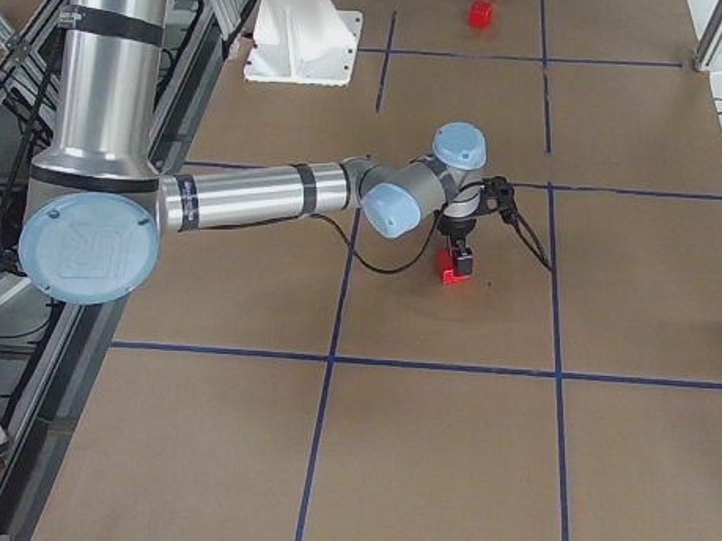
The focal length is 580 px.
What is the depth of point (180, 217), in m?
0.746
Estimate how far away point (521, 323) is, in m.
1.060
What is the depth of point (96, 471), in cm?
92.0
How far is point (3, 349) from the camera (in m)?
1.783
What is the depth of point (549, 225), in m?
1.186
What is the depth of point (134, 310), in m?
1.076
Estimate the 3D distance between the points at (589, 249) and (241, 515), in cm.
75.7
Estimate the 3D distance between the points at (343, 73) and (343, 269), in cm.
53.1
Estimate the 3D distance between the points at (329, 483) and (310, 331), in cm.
25.9
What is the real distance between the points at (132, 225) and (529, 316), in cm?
70.9
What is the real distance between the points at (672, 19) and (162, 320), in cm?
142.2
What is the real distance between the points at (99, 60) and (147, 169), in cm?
11.3
